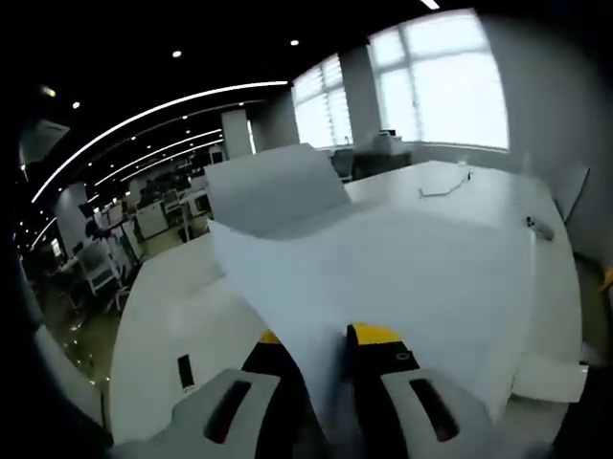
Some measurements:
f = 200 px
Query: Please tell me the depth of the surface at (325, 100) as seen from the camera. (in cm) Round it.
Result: About 311 cm
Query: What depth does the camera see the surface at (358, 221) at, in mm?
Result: About 271 mm
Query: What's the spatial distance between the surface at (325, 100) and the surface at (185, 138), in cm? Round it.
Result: About 399 cm
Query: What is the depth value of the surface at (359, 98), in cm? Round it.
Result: About 256 cm
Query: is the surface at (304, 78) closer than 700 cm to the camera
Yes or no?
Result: Yes
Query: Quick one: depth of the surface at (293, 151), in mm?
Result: About 337 mm
